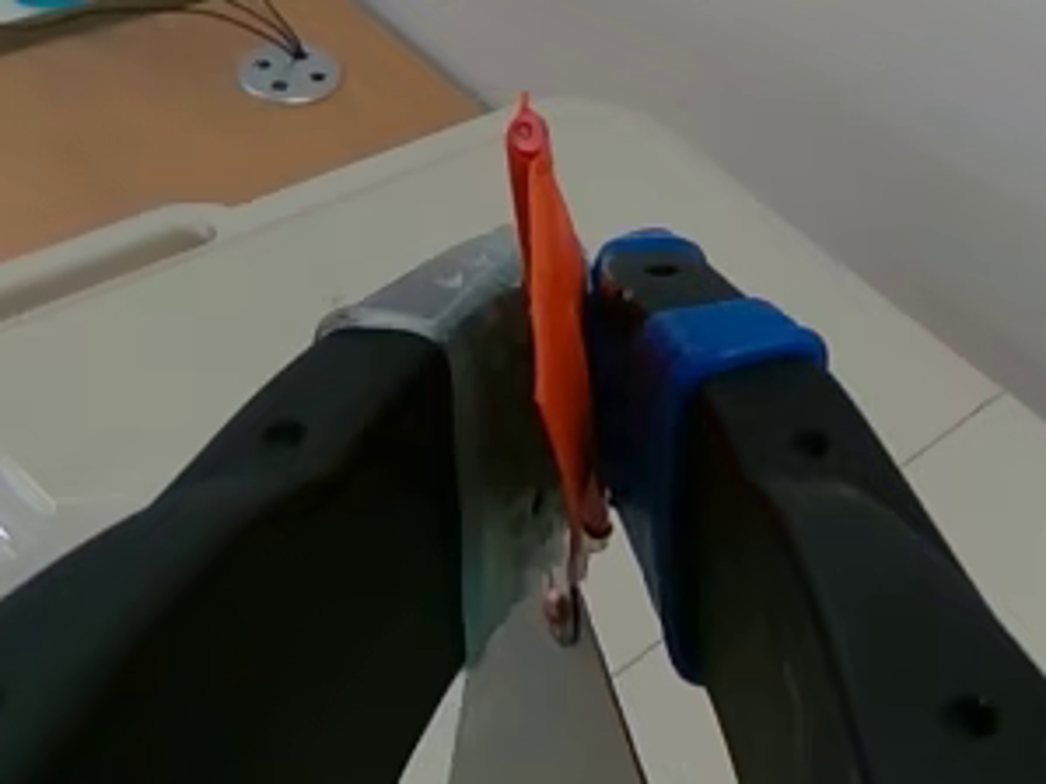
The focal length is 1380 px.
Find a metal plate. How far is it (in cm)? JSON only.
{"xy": [274, 75], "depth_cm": 102.6}
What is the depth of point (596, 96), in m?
0.948
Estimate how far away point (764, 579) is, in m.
0.084
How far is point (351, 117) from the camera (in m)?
1.008
